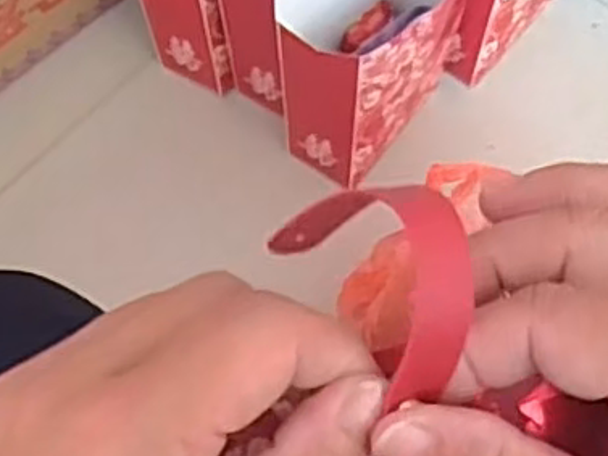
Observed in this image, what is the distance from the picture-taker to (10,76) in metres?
0.86

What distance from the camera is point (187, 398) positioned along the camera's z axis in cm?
18.7

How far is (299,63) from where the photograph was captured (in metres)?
0.70

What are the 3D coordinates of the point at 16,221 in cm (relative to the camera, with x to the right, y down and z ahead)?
(-23.2, -0.5, 79.8)

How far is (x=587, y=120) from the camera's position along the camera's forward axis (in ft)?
2.85

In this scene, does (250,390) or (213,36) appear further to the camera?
(213,36)

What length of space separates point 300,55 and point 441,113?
199 mm

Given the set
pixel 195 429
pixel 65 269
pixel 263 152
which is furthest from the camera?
pixel 263 152

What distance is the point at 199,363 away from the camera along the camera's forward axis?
7.51 inches

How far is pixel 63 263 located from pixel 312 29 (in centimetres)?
26.1

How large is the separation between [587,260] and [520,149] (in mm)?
642

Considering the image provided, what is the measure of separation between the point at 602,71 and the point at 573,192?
70.3 cm

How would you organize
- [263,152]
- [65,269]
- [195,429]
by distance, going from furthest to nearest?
[263,152]
[65,269]
[195,429]

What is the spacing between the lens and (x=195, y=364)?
19.0 centimetres

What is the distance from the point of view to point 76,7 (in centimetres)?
85.6

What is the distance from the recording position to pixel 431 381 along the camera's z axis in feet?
0.69

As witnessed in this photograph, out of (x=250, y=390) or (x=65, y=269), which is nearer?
(x=250, y=390)

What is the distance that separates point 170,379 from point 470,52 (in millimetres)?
691

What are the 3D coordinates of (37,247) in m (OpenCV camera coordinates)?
(-0.207, 0.015, 0.766)

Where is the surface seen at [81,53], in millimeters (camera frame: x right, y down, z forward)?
(-199, -156, 881)

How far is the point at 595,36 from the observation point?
900 mm

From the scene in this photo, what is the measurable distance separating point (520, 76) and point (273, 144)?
23.4 centimetres

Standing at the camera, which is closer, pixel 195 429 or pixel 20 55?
pixel 195 429
